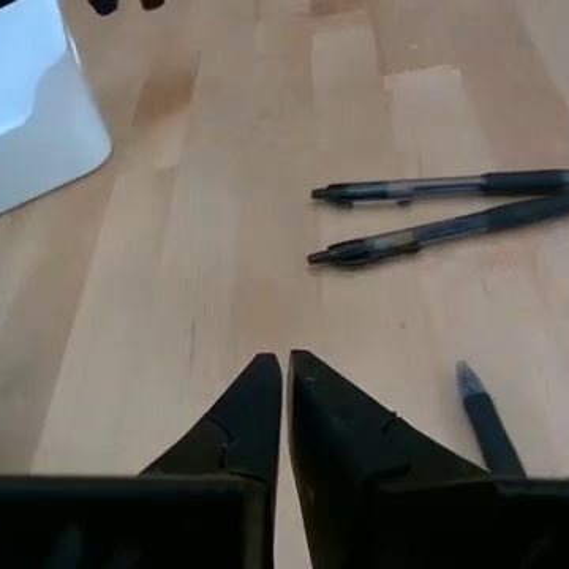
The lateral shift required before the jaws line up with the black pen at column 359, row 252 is 2.1 inches right.
